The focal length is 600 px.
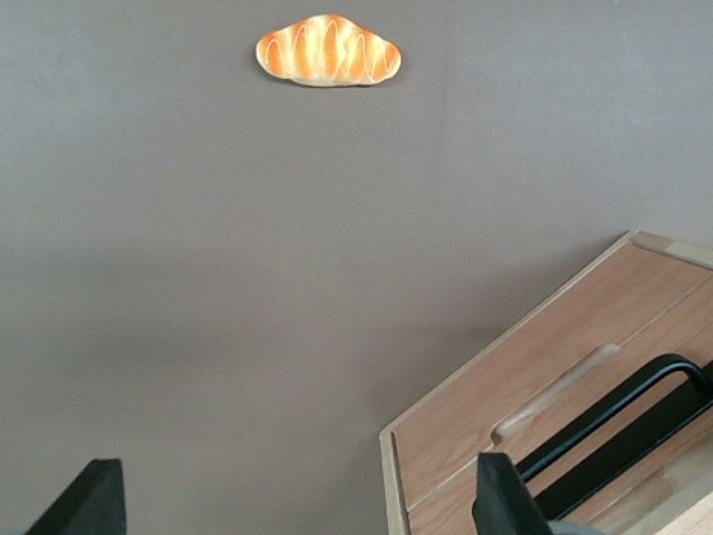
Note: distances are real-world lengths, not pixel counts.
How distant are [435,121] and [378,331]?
0.721 feet

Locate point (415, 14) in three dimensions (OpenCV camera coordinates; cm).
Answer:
(5.6, -24.3, 56.6)

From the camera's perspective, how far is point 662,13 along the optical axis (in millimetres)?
571

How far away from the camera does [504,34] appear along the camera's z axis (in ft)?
1.875

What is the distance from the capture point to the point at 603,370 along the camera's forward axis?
0.455 metres

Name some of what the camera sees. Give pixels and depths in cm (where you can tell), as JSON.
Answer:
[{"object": "thin black wire handle", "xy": [603, 413]}, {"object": "cut-out grip", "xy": [552, 395], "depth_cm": 47.8}, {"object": "toy croissant", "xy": [328, 51], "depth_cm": 54.2}]

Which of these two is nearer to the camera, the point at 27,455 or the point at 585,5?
the point at 585,5

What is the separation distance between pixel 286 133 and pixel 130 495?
0.425 m

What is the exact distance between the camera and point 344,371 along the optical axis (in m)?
0.630

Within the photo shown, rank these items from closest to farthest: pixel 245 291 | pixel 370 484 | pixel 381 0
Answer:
pixel 381 0 → pixel 245 291 → pixel 370 484

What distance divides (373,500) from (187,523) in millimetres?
205

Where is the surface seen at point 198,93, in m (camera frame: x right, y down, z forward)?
(-0.154, -0.170, 0.575)

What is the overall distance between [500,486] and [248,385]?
1.731ft

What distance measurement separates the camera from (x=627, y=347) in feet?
1.503

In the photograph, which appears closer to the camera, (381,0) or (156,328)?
(381,0)

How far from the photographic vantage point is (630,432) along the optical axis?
377 mm

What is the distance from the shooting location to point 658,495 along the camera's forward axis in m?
0.334

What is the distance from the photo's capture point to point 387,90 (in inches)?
22.79
